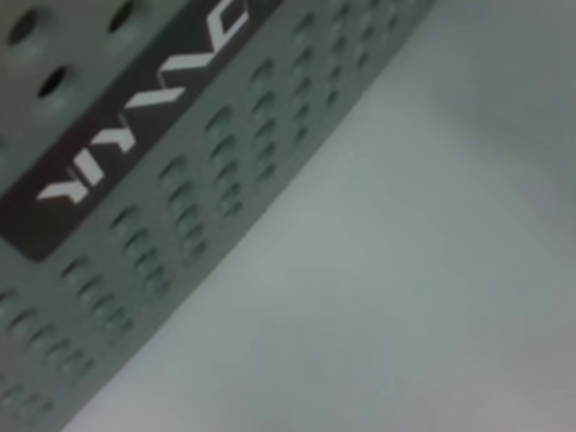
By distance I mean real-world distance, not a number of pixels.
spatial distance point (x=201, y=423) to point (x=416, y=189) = 0.08 m
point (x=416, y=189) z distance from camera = 0.22 m
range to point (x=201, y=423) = 0.20 m
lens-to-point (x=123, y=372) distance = 0.20 m
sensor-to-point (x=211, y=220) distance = 0.17 m
